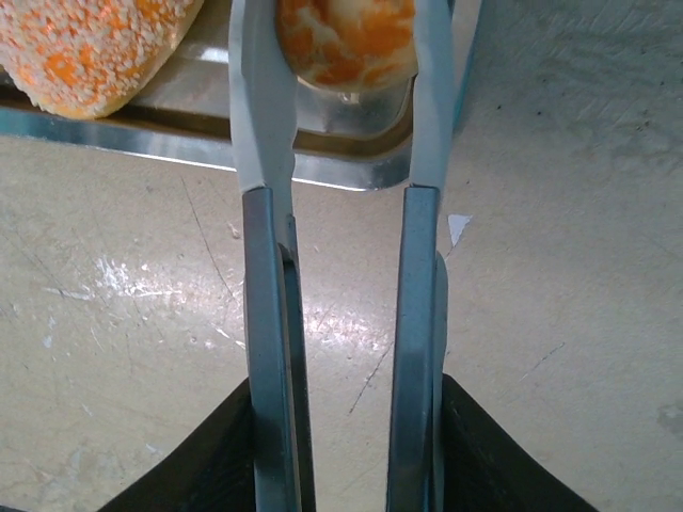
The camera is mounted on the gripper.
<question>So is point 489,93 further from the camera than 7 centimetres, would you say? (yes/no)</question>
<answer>Yes.</answer>
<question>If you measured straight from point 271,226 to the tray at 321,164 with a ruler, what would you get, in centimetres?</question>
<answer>Approx. 8.7 centimetres.</answer>
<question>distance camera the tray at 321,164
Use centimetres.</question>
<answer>Approx. 17.0 centimetres.</answer>
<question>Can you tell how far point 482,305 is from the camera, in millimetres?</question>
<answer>Approx. 189 millimetres.</answer>
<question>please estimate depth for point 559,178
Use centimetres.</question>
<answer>Approx. 16.9 centimetres.</answer>
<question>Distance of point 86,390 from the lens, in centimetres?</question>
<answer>Approx. 22.6 centimetres.</answer>
